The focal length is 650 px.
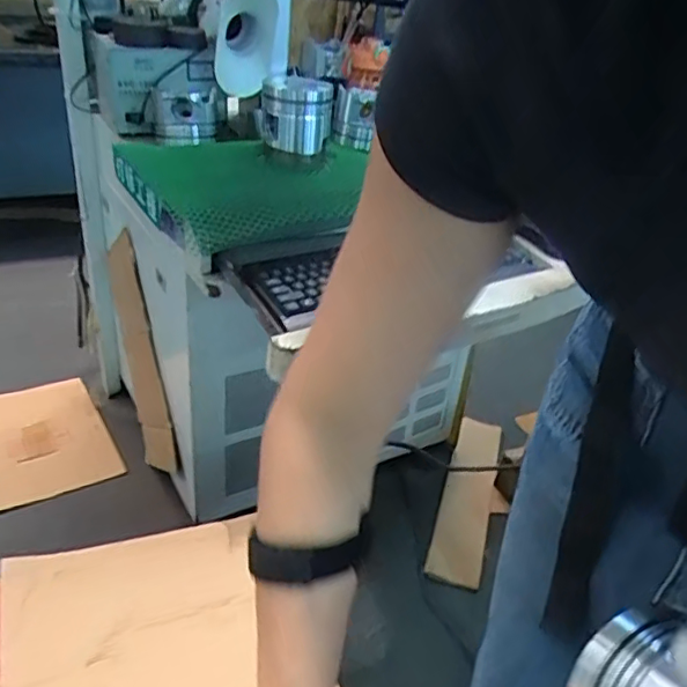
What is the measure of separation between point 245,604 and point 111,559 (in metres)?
0.166

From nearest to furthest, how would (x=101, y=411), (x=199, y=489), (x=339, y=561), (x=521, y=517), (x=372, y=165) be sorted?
1. (x=372, y=165)
2. (x=339, y=561)
3. (x=521, y=517)
4. (x=199, y=489)
5. (x=101, y=411)

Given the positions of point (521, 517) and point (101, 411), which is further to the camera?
point (101, 411)

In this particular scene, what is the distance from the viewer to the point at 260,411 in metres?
1.284

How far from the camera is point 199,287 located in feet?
3.180

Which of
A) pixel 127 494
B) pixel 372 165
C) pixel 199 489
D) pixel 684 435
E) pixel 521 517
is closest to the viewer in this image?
pixel 372 165

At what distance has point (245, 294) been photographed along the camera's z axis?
0.913m

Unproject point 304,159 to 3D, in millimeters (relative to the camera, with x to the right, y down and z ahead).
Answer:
(-64, -303, 1060)

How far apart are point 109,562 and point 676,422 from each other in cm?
61.1

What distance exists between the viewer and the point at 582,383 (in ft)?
1.866

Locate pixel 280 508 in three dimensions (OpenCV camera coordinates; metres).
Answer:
(-0.037, 0.096, 0.376)

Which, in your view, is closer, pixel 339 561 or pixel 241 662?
pixel 339 561

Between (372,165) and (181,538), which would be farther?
(181,538)

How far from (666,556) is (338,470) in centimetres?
32.2

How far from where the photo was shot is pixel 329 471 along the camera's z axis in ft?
1.227

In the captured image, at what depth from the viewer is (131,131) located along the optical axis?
48.26 inches

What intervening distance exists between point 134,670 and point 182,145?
2.815 ft

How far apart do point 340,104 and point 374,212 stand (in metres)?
0.953

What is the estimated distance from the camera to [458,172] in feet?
0.866

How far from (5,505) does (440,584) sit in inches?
37.52

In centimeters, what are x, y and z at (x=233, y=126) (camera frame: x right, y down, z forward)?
(-23.1, -45.3, 134.8)

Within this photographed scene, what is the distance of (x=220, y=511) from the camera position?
1354mm

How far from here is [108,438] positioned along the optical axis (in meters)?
1.659
